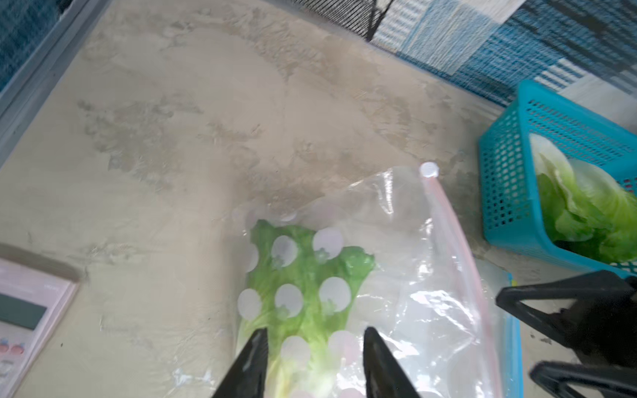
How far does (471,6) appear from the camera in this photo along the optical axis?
408 millimetres

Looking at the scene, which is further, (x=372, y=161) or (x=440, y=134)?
(x=440, y=134)

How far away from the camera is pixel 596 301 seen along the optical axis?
181 millimetres

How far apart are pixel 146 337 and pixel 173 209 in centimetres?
12.3

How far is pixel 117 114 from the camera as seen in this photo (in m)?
0.294

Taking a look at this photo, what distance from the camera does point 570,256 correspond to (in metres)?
0.307

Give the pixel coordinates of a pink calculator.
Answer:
[7, 319]

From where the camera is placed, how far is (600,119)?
42.7 centimetres

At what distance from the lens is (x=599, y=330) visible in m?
0.184

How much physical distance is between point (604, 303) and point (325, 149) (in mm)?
303

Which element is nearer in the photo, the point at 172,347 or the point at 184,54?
the point at 172,347

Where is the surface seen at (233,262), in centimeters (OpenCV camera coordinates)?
(-9.9, 6.8, 28.7)

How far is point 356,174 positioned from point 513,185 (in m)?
0.224

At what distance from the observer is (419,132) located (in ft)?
1.429

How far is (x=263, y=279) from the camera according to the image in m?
0.229

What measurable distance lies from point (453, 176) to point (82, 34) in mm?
566

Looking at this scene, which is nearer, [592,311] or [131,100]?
[592,311]

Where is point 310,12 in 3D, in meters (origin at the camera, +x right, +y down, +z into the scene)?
(-0.013, -0.309, 0.436)
